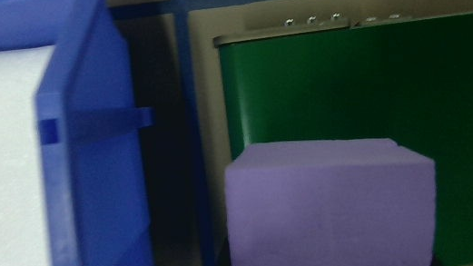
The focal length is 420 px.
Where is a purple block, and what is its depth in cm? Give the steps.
Location: (332, 216)
Opposite edges: (229, 231), (433, 231)
Apparent span = 433 - 229 = 204 px
Actual span ~ 5.9 cm
Distance from the camera = focal length * actual span / apparent span = 420 * 5.9 / 204 = 12.1 cm
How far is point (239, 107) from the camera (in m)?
0.247
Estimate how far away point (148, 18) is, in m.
0.311
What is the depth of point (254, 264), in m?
0.122
